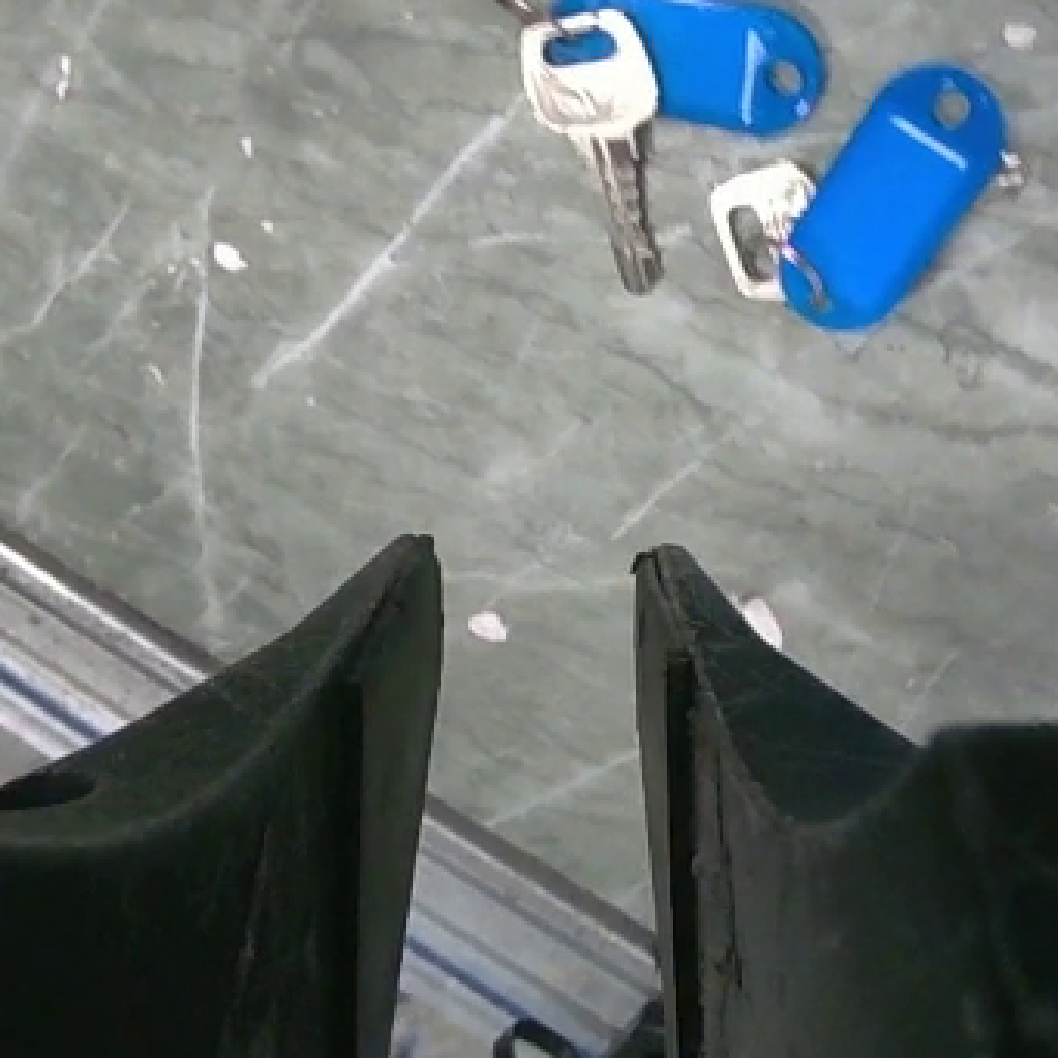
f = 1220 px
For someone facing the camera, would it be right to tell them the thin silvery key at pixel (600, 103) is on their right compared to the blue key tag at pixel (895, 190)?
yes
If a spotlight crossed the photo starting at the right edge, would it light the blue key tag at pixel (895, 190) after or before lighting the centre?
before
